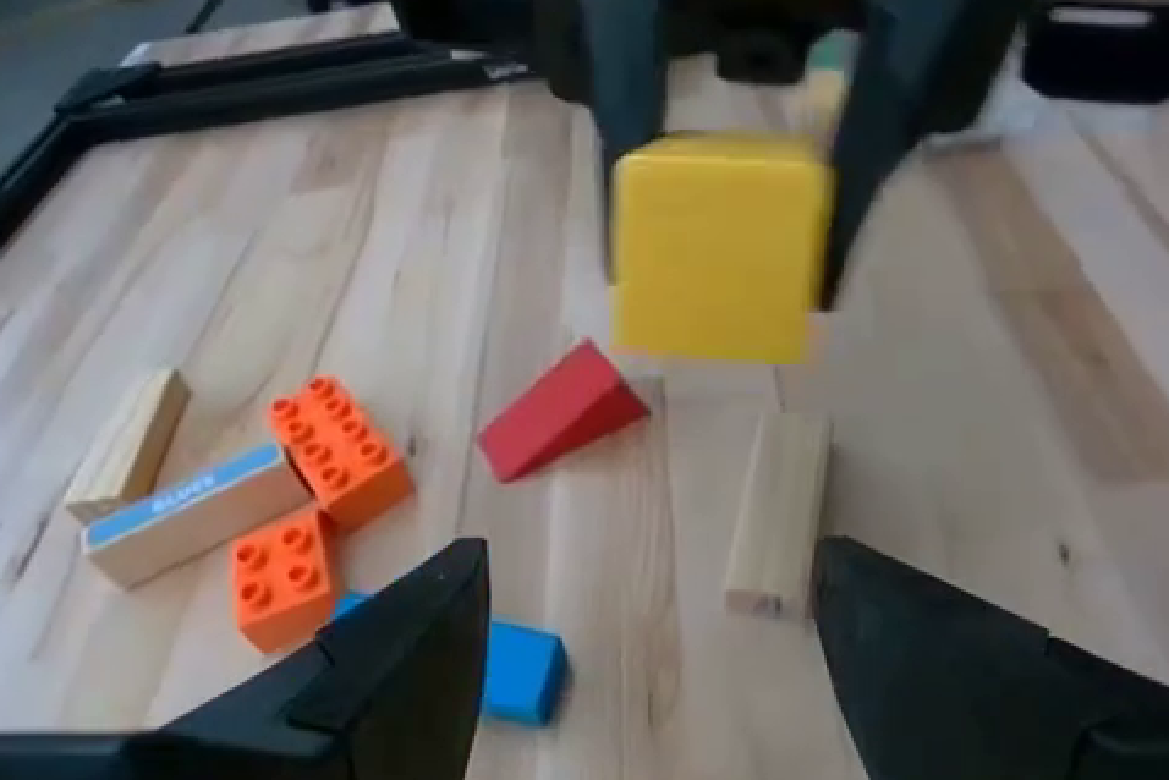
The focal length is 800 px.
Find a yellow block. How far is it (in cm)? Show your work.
Location: (720, 191)
Edges: (612, 238), (822, 254)
Span in pixels = √((822 − 612)² + (254 − 238)²) = 211 px
Physical span ≈ 3.1 cm
Depth = focal length × physical span ÷ span in pixels = 800 × 3.1 ÷ 211 = 11.8 cm
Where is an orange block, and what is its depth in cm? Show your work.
Location: (284, 580)
Edges: (233, 588), (334, 572)
Span in pixels = √((334 − 233)² + (588 − 572)²) = 102 px
Physical span ≈ 3.3 cm
Depth = focal length × physical span ÷ span in pixels = 800 × 3.3 ÷ 102 = 25.9 cm
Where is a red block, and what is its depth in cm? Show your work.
Location: (578, 407)
Edges: (539, 380), (573, 448)
Span in pixels = √((573 − 539)² + (448 − 380)²) = 76 px
Physical span ≈ 2.8 cm
Depth = focal length × physical span ÷ span in pixels = 800 × 2.8 ÷ 76 = 29.5 cm
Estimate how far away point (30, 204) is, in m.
0.511
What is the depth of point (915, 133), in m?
0.133
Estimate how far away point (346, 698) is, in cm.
6.3
